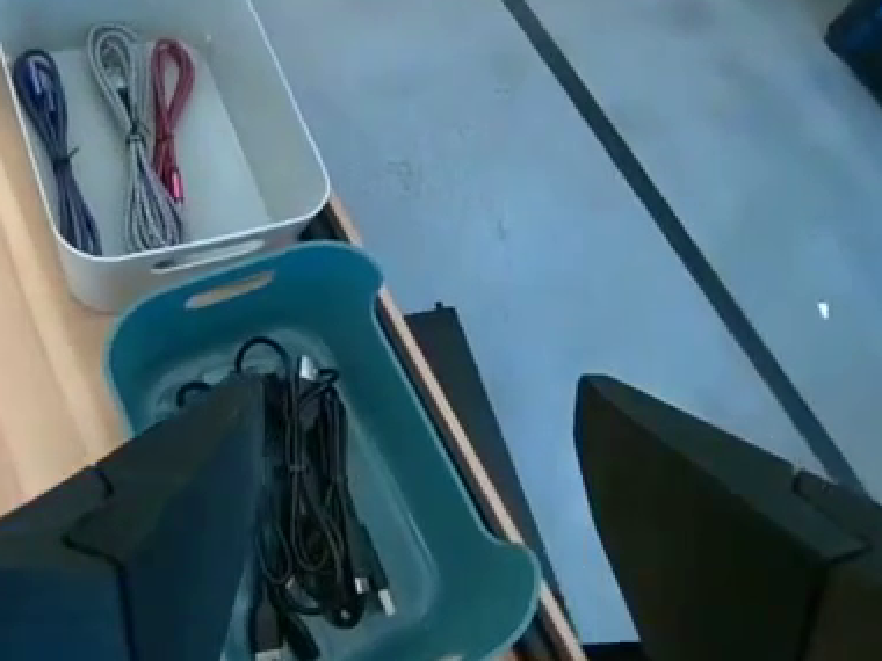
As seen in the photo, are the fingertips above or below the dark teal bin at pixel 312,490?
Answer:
above
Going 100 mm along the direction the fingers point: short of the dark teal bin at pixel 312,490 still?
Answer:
yes
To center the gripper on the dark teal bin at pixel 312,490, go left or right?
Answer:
left
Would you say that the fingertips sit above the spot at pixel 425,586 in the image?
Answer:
yes
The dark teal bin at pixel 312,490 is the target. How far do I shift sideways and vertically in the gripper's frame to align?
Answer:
left by 34 mm and down by 182 mm
